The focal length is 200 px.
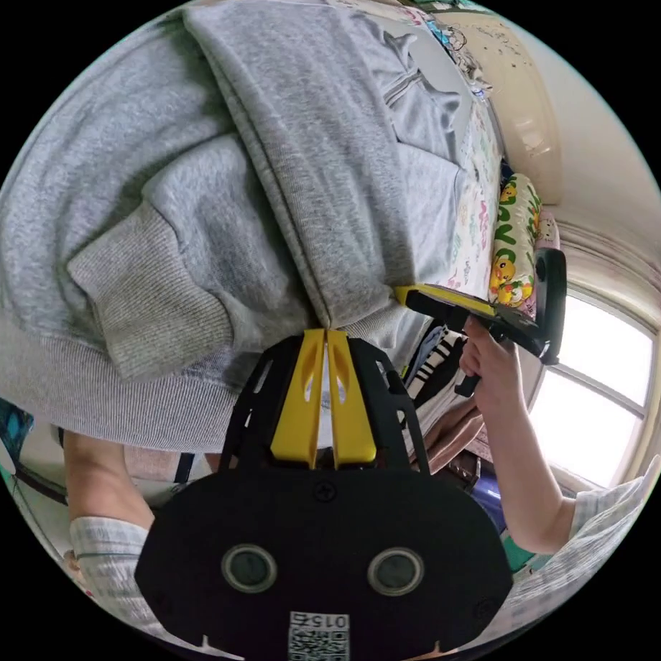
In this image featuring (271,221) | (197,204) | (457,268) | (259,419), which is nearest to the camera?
(259,419)

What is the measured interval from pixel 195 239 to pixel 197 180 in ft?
0.129

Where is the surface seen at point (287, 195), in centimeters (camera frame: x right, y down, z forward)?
(-3.1, -10.0, 12.8)

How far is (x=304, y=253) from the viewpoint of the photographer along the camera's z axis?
153 millimetres

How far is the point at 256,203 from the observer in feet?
0.415

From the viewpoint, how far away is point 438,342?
434 mm

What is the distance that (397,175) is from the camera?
201 mm

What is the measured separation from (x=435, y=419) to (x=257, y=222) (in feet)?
1.590

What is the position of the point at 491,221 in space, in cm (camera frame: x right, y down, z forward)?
(83.0, -56.8, 76.4)

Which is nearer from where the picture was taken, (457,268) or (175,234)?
(175,234)

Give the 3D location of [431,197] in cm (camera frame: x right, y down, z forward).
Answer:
(17.9, -23.5, 28.9)

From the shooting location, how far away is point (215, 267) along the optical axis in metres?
0.126

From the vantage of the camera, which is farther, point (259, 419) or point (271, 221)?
point (271, 221)

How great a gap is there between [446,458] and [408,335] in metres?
0.350

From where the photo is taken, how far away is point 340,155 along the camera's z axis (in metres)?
0.143

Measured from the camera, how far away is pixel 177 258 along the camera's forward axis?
93 millimetres

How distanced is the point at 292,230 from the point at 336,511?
164 mm

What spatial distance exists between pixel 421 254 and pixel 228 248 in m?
0.297

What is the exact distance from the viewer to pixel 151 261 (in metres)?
0.081

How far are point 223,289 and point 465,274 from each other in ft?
2.313

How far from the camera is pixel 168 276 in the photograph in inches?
3.55

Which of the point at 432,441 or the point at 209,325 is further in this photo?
the point at 432,441

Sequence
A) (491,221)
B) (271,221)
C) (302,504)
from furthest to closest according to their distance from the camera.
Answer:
(491,221), (271,221), (302,504)
